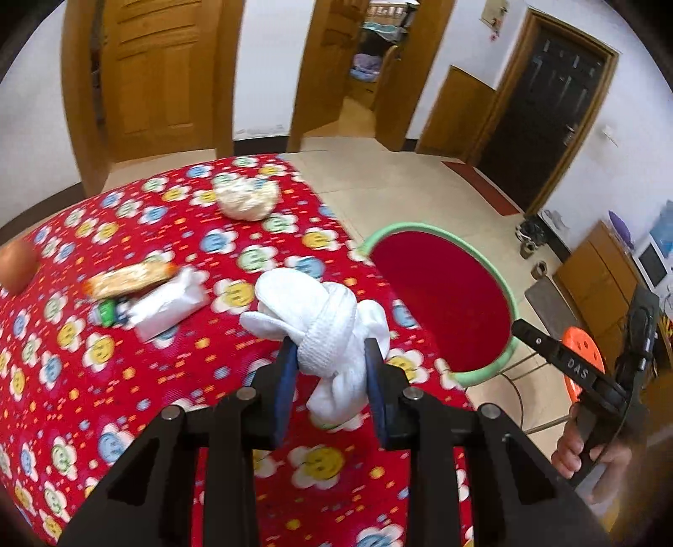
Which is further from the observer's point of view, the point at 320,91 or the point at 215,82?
the point at 320,91

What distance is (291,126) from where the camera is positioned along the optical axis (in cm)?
137.6

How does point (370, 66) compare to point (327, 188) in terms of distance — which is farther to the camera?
point (370, 66)

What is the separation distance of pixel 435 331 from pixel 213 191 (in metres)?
0.47

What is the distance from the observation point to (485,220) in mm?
1560

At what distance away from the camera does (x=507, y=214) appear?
5.756 feet

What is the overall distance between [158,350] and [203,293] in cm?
6.4

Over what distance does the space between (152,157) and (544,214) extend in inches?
120.30

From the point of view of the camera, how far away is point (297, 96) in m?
1.22

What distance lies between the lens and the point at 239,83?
3.299ft

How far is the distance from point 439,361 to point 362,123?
255.0 centimetres

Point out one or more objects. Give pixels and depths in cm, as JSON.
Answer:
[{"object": "snack packet", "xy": [131, 276], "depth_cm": 16.8}, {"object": "red flowered tablecloth", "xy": [126, 379], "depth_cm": 14.7}, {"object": "crumpled paper ball", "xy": [246, 196], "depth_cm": 24.6}, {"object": "white tissue pack", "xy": [168, 305], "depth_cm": 17.2}]

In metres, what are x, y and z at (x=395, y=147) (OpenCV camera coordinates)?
(0.506, -1.068, 1.884)

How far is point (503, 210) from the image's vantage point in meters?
1.77

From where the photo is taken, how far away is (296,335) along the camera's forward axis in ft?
0.36

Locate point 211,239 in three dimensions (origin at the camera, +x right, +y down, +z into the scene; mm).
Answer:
(-130, -42, 253)

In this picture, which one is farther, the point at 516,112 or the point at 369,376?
the point at 516,112

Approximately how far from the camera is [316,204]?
0.32 metres
